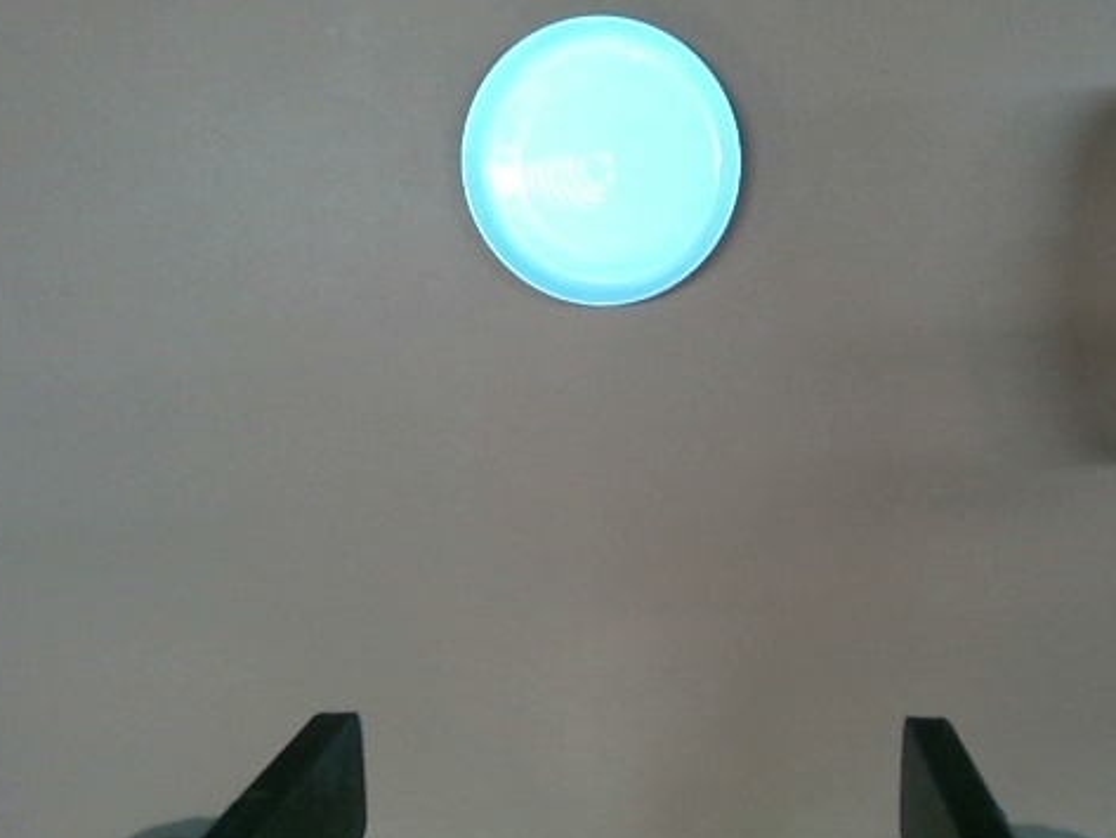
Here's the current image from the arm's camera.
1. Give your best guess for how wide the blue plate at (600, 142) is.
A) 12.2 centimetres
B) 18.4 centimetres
B)
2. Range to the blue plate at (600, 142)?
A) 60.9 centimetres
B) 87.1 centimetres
A)
